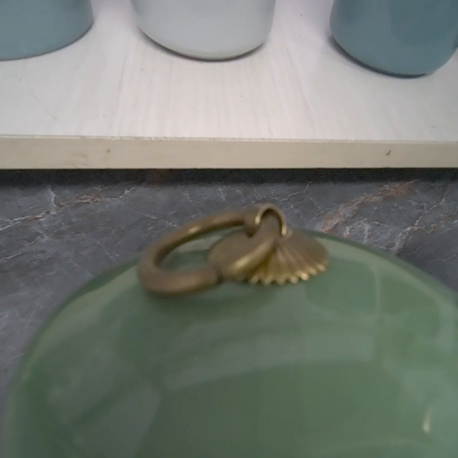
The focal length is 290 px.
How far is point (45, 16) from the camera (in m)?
0.125
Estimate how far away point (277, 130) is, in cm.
12.5
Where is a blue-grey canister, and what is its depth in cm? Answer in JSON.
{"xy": [403, 16], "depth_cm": 13.9}
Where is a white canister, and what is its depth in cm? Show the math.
Location: (204, 12)
Edge pixels: (136, 14), (273, 14)
Apparent size = 273 − 136 = 137 px
True size ≈ 6.6 cm
Distance = focal length × true size / apparent size = 290 × 6.6 / 137 = 14.0 cm
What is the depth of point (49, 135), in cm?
10.7
